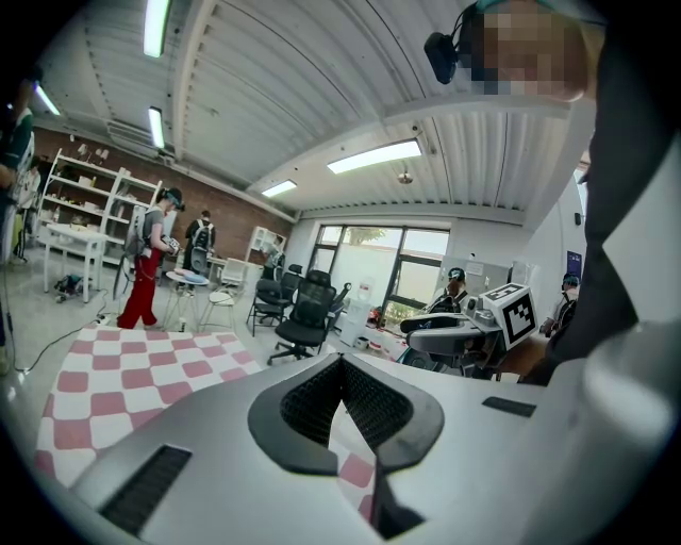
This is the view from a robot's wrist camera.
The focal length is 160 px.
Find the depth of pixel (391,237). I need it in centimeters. about 342.7 centimeters
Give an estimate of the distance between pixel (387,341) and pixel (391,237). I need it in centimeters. about 215.3 centimeters
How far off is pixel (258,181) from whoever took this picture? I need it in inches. about 122.4 inches
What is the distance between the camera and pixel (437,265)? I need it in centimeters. about 276.0 centimeters
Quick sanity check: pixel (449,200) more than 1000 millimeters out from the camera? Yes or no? yes
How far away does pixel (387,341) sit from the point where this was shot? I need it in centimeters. about 259.3 centimeters
